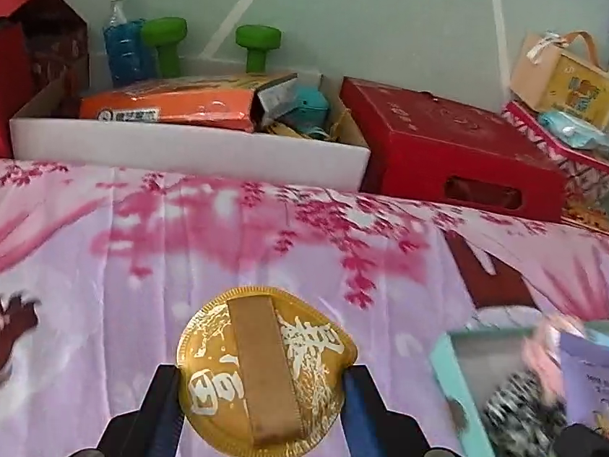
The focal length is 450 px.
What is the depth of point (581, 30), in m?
0.599
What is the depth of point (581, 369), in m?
0.146
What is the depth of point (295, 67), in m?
0.714
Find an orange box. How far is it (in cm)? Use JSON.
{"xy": [238, 100], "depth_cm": 44.5}
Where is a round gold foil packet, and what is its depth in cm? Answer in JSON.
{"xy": [261, 361], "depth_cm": 11.5}
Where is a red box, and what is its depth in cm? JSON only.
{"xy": [438, 150], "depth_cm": 53.7}
